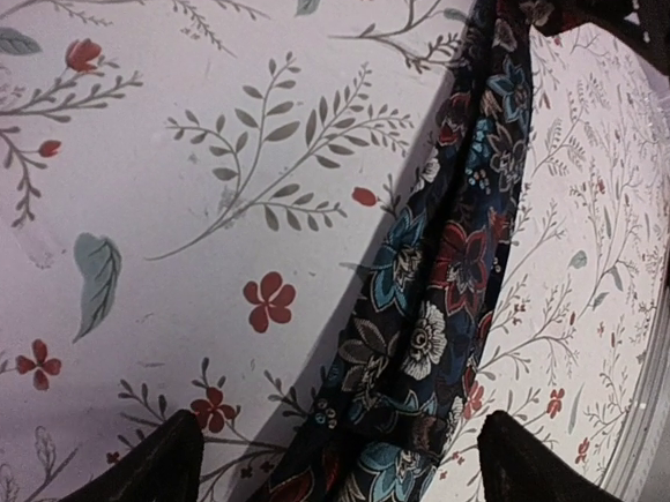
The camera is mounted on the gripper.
From where the picture was taken, point (50,47) is about 85 mm away.
Comparing point (620,203) with point (124,34), the object at greater depth is point (620,203).
The distance from the camera to point (29,337) is 79 mm.
The depth of point (151,420) is 93 mm.
Judging by eye, point (642,437) is 258 mm from the camera.
The camera is separated from point (6,155) by 79 mm.
